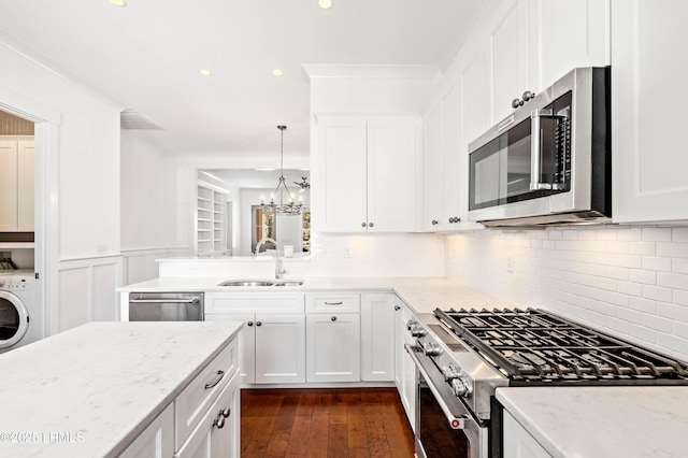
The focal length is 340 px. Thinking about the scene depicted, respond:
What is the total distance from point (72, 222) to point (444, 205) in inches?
130

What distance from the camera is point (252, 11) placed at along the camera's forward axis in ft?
7.13

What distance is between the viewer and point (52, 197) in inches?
115

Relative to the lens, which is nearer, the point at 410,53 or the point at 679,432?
the point at 679,432

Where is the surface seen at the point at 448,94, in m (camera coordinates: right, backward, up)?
(0.71, -2.32, 0.92)

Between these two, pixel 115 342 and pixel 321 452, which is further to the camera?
pixel 321 452

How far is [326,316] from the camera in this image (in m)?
2.73

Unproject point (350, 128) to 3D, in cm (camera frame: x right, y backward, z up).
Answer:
(6, -297, 88)

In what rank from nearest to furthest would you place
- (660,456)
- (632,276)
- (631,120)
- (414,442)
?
1. (660,456)
2. (631,120)
3. (632,276)
4. (414,442)

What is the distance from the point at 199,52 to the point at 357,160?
1.50 metres

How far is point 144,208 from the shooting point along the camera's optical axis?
5.00 meters

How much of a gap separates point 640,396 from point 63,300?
12.9 ft

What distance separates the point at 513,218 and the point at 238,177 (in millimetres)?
6950

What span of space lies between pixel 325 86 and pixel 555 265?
236 centimetres

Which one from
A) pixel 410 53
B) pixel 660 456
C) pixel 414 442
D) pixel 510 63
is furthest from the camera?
pixel 410 53

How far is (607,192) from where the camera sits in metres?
0.94

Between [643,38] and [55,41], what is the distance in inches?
136

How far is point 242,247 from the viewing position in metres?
8.76

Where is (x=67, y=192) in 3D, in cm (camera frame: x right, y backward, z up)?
(-250, -308, 33)

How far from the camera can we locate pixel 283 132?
471 cm

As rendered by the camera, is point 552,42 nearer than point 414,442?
Yes

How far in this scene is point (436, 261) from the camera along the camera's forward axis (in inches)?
129

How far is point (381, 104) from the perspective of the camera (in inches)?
123
